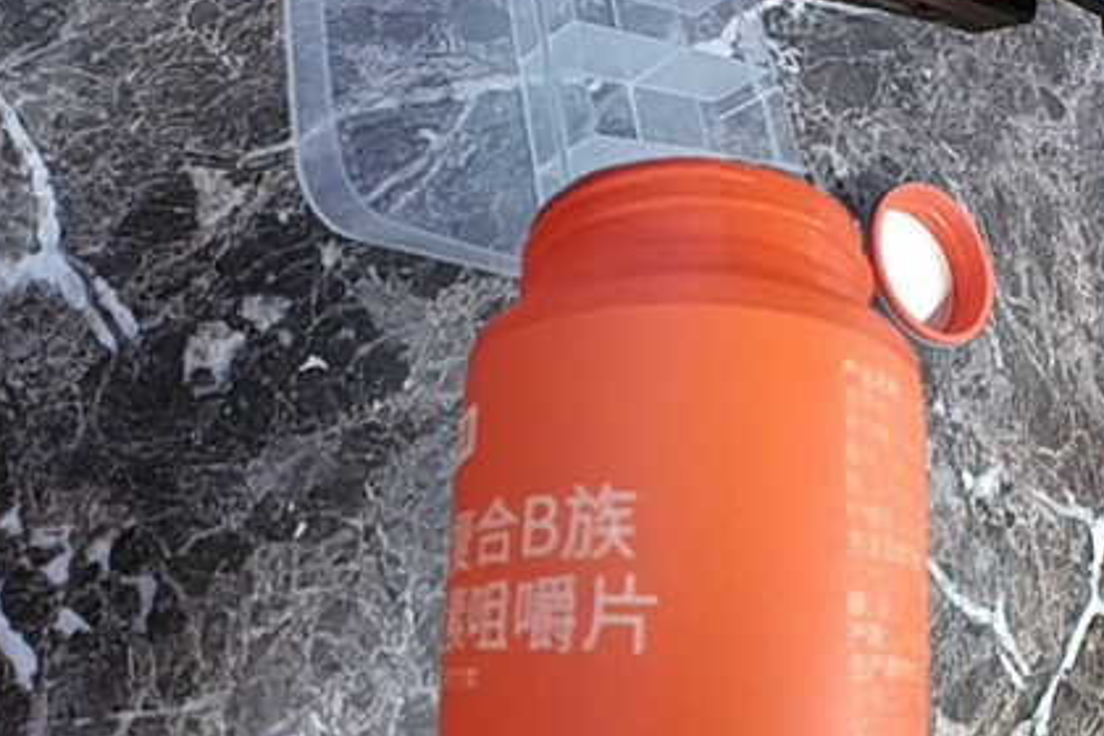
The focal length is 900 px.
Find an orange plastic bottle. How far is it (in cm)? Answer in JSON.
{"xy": [687, 608], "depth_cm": 7.0}
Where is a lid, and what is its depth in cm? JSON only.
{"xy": [506, 30], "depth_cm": 22.8}
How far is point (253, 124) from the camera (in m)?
0.189
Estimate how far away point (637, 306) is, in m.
0.080
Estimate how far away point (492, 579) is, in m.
0.077
